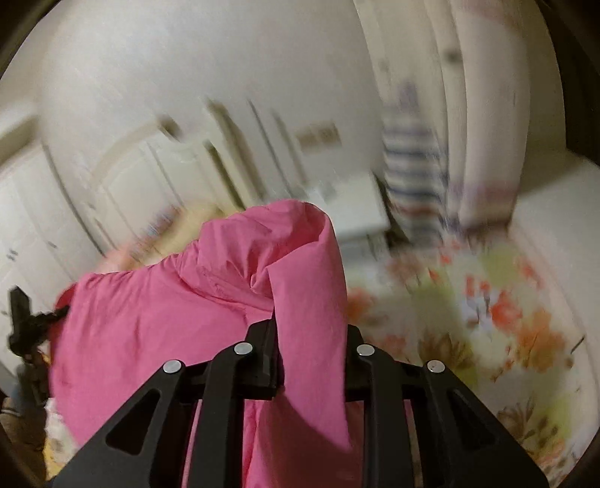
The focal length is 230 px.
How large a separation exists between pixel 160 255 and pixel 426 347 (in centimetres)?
97.3

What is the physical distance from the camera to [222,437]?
40 mm

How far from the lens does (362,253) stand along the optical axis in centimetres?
70.3

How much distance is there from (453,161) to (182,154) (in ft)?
3.545

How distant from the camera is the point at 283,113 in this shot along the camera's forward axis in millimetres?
819

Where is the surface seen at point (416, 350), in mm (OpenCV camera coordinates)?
(124, 110, 212)

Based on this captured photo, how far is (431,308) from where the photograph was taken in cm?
24.3

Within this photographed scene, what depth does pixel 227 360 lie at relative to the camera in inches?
2.82

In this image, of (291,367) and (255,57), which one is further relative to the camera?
(255,57)

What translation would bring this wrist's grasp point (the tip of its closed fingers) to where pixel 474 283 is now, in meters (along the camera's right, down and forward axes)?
(0.221, 0.009, 0.105)

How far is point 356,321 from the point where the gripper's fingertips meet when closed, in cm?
16.6

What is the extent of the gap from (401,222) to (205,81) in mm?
964

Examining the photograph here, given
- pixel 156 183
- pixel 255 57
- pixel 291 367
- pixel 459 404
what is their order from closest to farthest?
pixel 459 404 → pixel 291 367 → pixel 255 57 → pixel 156 183

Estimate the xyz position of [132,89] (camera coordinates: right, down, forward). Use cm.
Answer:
(-87.1, -82.5, 74.1)

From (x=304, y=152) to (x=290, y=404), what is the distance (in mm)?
968

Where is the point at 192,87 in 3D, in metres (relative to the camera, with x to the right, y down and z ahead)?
(-0.480, -0.710, 0.759)

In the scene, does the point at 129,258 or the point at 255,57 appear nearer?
the point at 255,57

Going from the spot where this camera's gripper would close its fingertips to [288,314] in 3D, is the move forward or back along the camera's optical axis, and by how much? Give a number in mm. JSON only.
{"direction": "back", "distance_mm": 35}

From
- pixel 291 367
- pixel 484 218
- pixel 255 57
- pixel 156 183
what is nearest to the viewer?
pixel 291 367

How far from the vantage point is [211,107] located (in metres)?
0.789

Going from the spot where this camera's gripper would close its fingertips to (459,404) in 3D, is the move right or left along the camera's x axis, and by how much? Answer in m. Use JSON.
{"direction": "right", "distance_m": 0.048}

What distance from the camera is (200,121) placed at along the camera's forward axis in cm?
86.5

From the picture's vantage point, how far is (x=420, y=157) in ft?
1.770

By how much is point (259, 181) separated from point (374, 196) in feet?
1.754

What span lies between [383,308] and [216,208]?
1008mm

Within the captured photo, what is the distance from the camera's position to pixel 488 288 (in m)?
0.221
